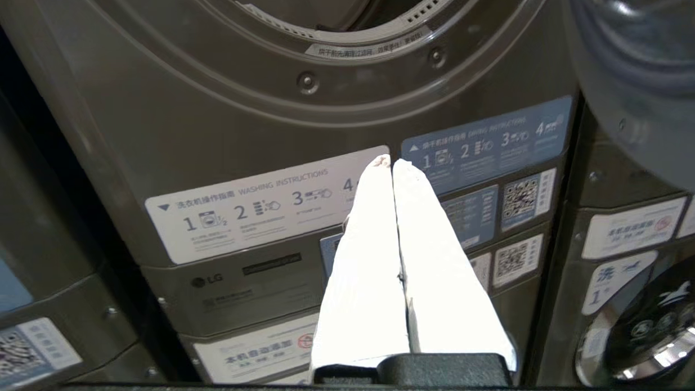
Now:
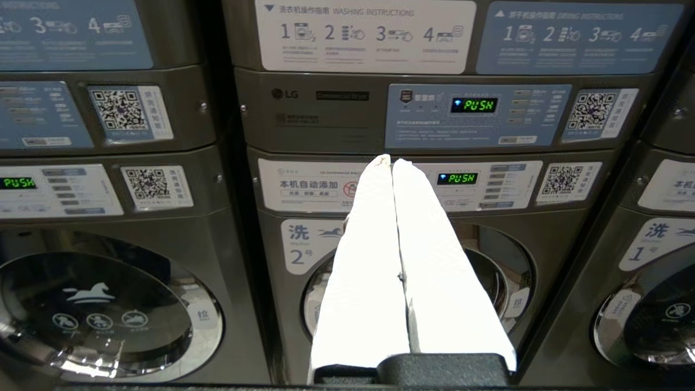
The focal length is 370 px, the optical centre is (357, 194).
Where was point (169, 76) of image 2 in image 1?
[58, 301]
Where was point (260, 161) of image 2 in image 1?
[197, 345]
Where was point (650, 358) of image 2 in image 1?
[627, 373]
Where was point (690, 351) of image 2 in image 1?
[658, 356]
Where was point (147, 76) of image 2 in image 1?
[28, 311]
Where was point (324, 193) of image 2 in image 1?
[278, 354]
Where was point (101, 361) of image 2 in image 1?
out of view
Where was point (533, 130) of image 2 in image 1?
[474, 231]
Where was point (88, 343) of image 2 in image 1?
out of view
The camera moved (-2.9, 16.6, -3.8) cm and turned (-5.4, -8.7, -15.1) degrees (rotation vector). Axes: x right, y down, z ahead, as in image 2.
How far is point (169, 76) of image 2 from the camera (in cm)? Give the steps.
Same point in image 1: (58, 301)
Lens distortion: small
Corrected for the turn = (58, 301) rotated by (5.4, 8.7, 15.1) degrees = (133, 191)
Parallax in y = 191 - 76 = 115 px
Pixels from centre = 191 - 194 = -3 px
Depth = (focal length * move down - pixels from centre * move ahead) / parallax = (370 * 16.6 - (-3) * (-3.8)) / 115 = (6142 - 11.4) / 115 = 6130.6 / 115 = 53.3 cm
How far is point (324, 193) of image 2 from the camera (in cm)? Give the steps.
Same point in image 1: (278, 354)
Lens distortion: small
Corrected for the turn = (278, 354) rotated by (5.4, 8.7, 15.1) degrees = (304, 294)
Parallax in y = 294 - 193 = 101 px
Pixels from centre = 294 - 194 = 100 px
Depth = (focal length * move down - pixels from centre * move ahead) / parallax = (370 * 16.6 - 100 * (-3.8)) / 101 = (6142 - (-380)) / 101 = 6522 / 101 = 64.6 cm
